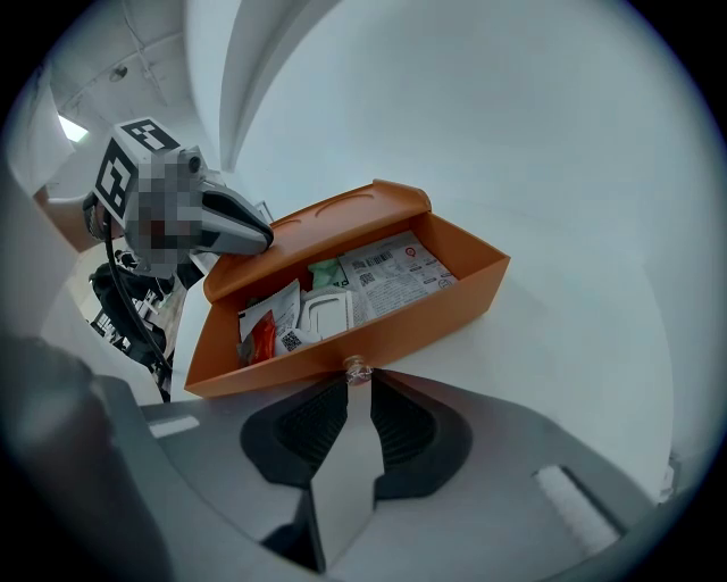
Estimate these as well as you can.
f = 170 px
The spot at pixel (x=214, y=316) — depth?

Somewhere near 14.4 centimetres.

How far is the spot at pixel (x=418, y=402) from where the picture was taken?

It's about 6.3 centimetres away.

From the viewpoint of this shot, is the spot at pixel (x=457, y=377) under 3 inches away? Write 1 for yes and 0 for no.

0

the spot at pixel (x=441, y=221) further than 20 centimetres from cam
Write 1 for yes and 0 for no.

0

